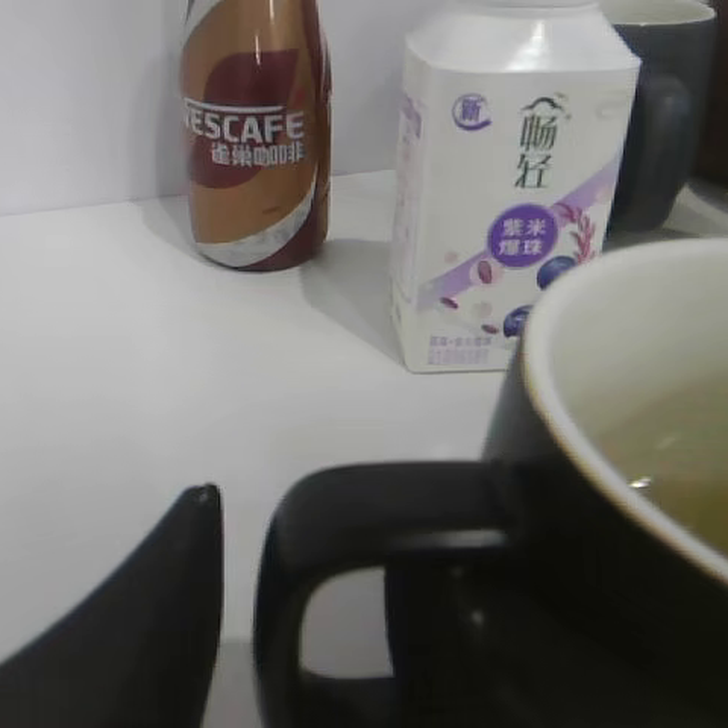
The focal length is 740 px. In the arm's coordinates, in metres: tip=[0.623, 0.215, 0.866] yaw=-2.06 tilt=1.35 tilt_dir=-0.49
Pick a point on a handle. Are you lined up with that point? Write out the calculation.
Handle: pixel (363, 561)
Spot straight below the gripper: (293, 697)
Error right in the image ≈ 0.007 m
Error up in the image ≈ -0.022 m, ignoring height (the point only appears above the landing spot because of the viewpoint)
Image right, in the arm's axes = (cos(yaw), sin(yaw)) = (cos(-2.06), sin(-2.06)) = (-0.470, -0.883)
Image up, in the arm's axes = (-sin(yaw), cos(yaw)) = (0.883, -0.470)
Move = error right × image right + error up × image up = 0.007 × (-0.470, -0.883) + (-0.022) × (0.883, -0.470) = (-0.023, 0.004) m
New position = tip + move = (0.623, 0.215) + (-0.023, 0.004) = (0.600, 0.219) m
Length of the move = √((-0.023)² + 0.004²) = 0.023 m
Lined up (within 0.02 m)? 0.023 ≥ 0.02, so no
